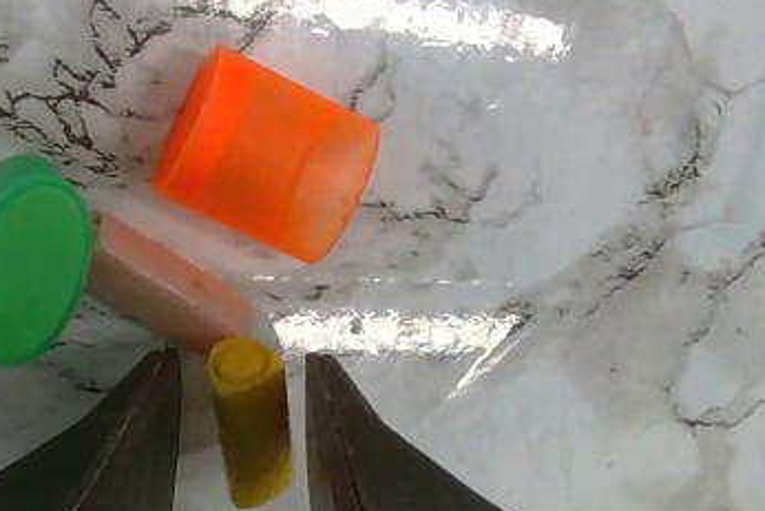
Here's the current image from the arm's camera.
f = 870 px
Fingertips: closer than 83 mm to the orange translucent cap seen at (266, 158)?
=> yep
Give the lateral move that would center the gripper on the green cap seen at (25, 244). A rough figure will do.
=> left: 3 cm
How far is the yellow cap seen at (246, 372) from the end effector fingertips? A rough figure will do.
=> 1 cm
